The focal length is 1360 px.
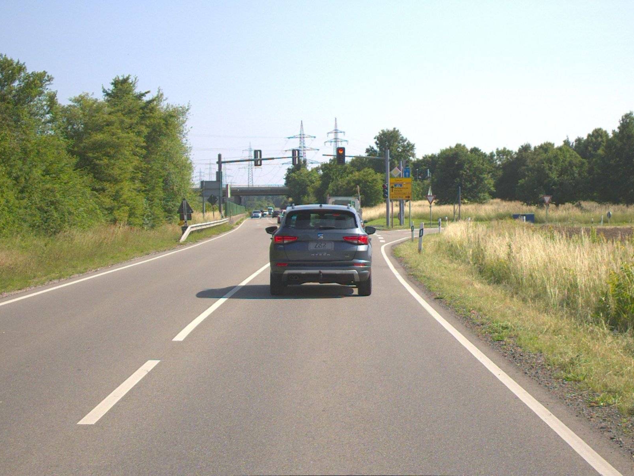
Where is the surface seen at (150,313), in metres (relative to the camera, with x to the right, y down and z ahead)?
(-2.36, 1.06, 19.25)

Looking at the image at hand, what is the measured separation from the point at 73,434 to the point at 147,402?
1570mm

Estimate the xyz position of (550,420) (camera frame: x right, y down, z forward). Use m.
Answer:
(1.68, 1.31, 9.79)

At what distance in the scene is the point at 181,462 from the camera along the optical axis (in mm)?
8223

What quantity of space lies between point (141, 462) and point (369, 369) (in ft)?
16.5

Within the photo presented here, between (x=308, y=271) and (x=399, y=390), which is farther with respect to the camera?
(x=308, y=271)

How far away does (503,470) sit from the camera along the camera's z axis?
797cm

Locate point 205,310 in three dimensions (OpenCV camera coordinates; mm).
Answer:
(-1637, 1058, 20021)

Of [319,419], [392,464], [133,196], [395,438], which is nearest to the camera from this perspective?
[392,464]

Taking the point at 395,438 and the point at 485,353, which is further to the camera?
the point at 485,353

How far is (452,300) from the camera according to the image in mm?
22847

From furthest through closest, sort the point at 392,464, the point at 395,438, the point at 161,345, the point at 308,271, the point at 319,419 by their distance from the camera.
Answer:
the point at 308,271, the point at 161,345, the point at 319,419, the point at 395,438, the point at 392,464

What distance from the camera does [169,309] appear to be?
2006cm

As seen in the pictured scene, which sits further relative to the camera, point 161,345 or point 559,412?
point 161,345

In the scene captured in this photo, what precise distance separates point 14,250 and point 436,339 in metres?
19.6

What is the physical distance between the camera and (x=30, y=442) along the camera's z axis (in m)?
8.88

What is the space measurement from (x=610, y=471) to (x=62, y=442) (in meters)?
3.55

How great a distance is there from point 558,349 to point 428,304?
7.05 metres

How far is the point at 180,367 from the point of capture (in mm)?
12906

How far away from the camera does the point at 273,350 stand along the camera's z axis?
1471cm

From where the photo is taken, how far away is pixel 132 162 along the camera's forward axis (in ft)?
199

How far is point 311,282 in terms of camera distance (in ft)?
76.6

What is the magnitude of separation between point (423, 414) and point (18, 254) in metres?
24.6
